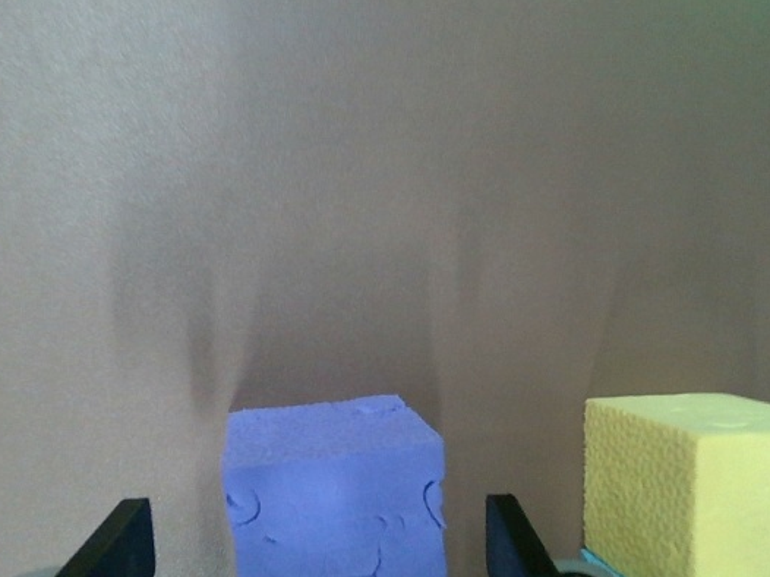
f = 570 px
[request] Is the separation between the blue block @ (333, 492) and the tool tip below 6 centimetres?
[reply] yes
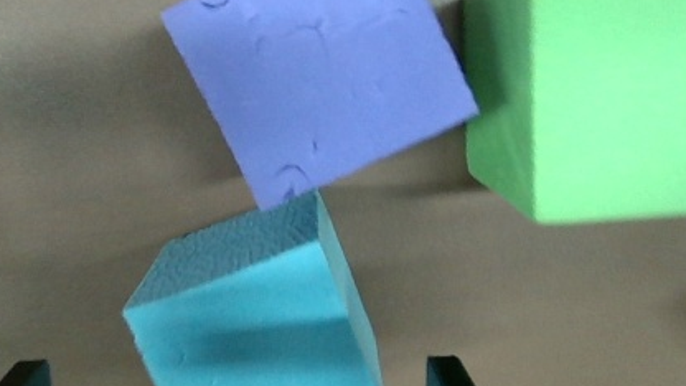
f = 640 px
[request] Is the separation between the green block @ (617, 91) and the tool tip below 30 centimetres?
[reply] yes
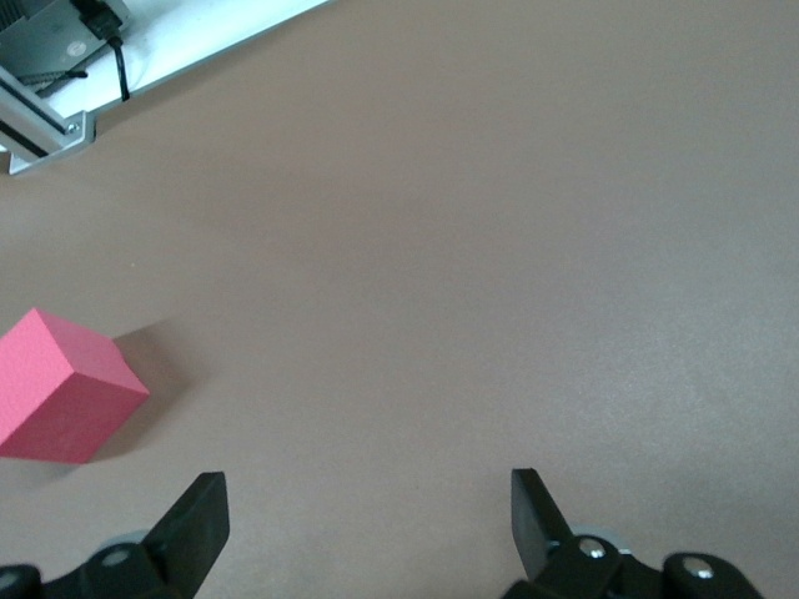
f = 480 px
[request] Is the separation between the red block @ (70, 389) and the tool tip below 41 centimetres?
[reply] yes
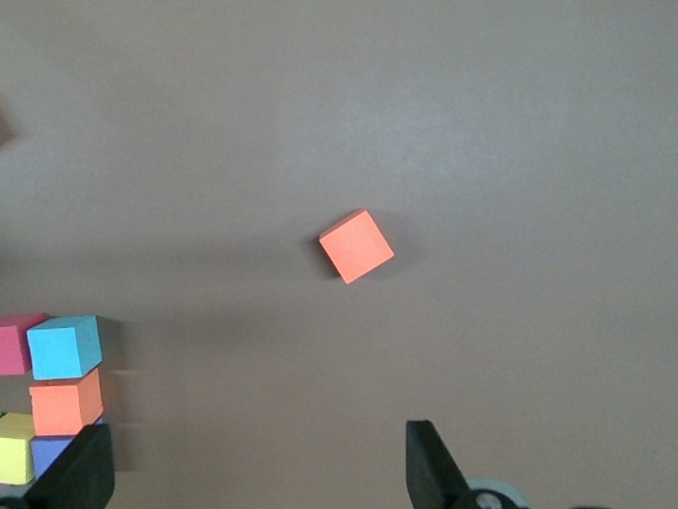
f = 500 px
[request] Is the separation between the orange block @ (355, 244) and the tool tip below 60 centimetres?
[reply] yes
